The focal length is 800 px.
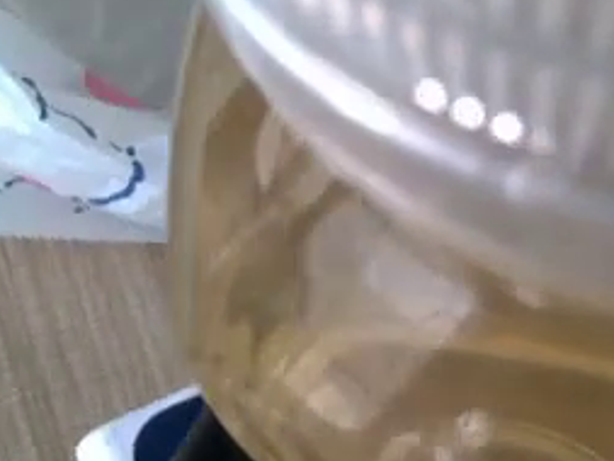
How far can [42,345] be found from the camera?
271mm

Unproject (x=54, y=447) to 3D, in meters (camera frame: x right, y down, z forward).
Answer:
(-0.074, 0.066, 0.254)

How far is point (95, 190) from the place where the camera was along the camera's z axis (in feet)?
0.754

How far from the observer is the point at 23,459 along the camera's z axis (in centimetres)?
25.2

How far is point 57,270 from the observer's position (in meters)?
0.286

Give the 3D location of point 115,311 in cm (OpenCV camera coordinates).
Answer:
(-6.1, 2.7, 28.0)

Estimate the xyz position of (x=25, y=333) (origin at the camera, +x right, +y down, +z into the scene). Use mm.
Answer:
(-86, 33, 273)

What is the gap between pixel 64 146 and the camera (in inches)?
8.75

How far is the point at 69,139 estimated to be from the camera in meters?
0.221

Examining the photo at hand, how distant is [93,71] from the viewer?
0.316m

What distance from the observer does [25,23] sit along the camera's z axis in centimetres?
31.6

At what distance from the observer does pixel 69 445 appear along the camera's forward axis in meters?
0.255
